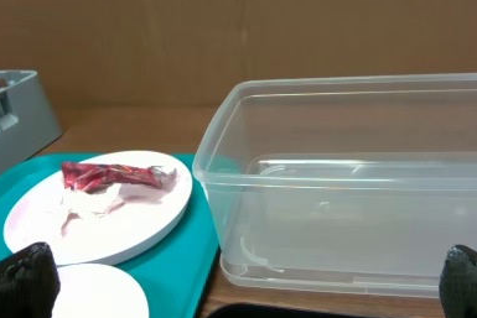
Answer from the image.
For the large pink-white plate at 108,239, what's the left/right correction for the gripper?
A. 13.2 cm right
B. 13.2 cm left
B. 13.2 cm left
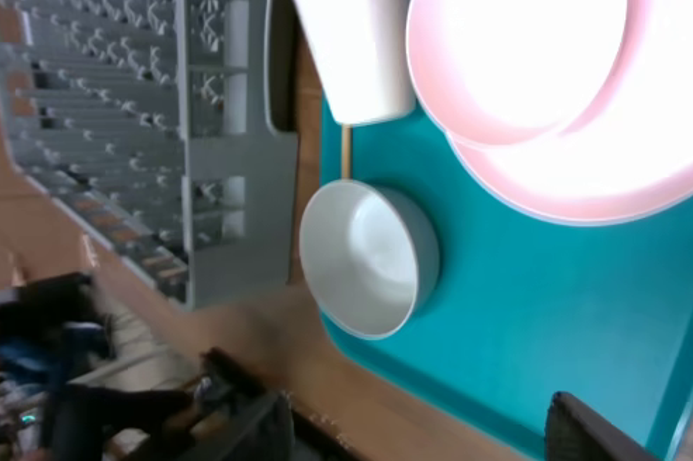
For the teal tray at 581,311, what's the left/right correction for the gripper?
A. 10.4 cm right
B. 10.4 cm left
A. 10.4 cm right
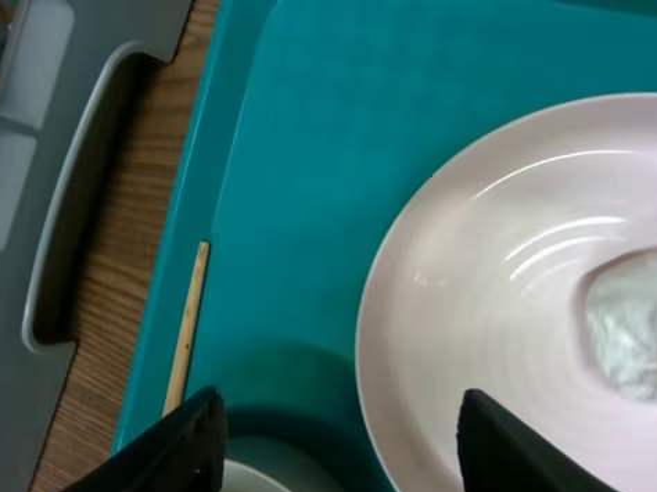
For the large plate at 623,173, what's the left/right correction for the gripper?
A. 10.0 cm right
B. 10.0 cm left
A. 10.0 cm right
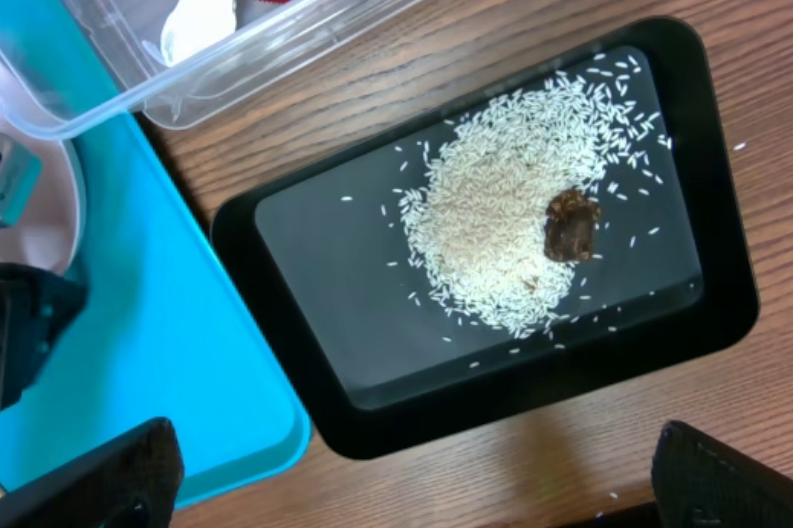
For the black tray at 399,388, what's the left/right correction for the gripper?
1.2 cm left.
